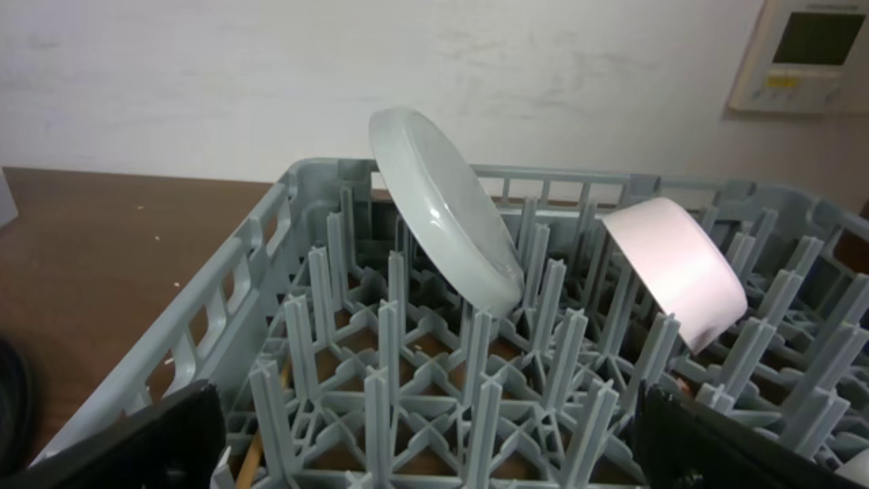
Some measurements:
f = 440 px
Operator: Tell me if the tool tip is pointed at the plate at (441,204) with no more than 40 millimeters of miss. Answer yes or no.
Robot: Yes.
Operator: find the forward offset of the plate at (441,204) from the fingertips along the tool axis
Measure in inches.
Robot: 7.0 inches.
